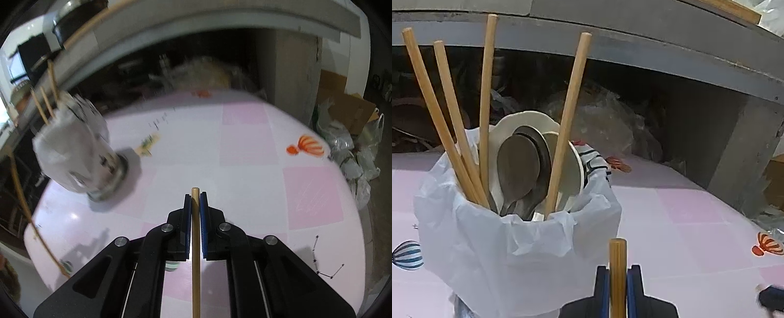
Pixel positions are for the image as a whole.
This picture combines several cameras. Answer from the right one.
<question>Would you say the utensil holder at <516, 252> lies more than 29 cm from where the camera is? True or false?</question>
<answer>False.</answer>
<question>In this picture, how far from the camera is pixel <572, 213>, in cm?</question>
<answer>Approximately 17.7 cm.</answer>
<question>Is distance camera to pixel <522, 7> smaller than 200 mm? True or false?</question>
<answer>False.</answer>
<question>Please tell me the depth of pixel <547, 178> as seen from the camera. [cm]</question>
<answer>Approximately 22.7 cm.</answer>
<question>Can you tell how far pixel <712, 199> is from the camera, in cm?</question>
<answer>Approximately 53.8 cm.</answer>
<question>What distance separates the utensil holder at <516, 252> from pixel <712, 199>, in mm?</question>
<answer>Approximately 458 mm.</answer>
